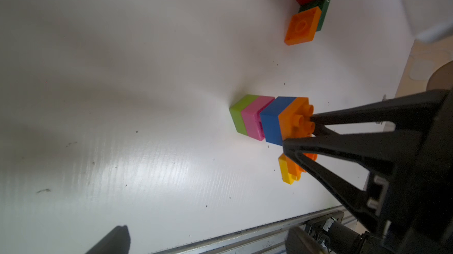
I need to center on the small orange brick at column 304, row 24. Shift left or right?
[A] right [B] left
A
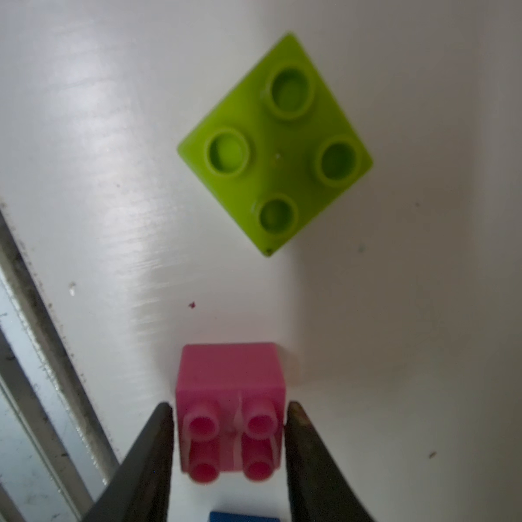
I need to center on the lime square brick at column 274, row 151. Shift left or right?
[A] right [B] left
A
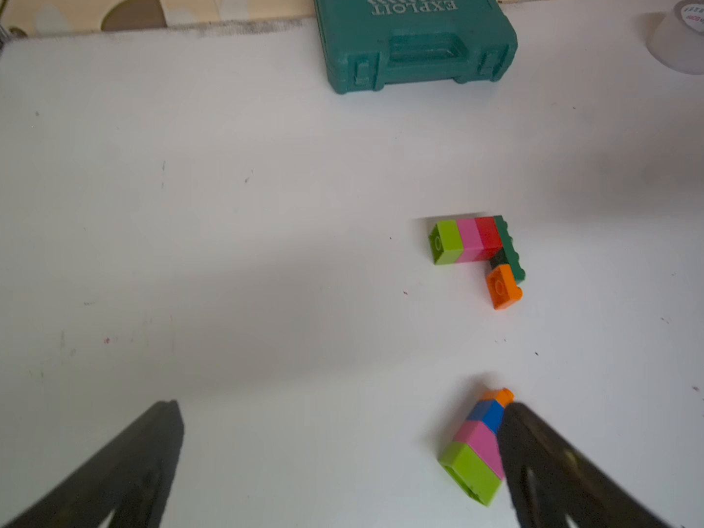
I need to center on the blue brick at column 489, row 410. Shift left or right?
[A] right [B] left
A
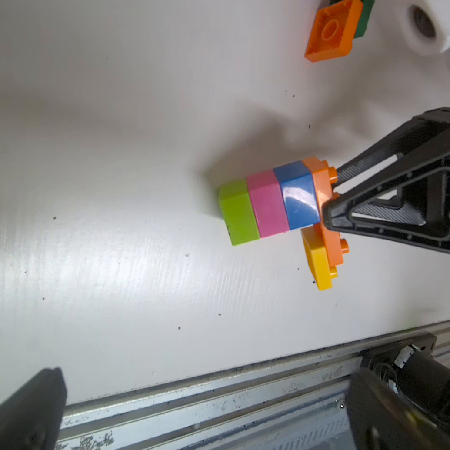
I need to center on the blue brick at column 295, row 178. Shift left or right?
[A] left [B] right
B
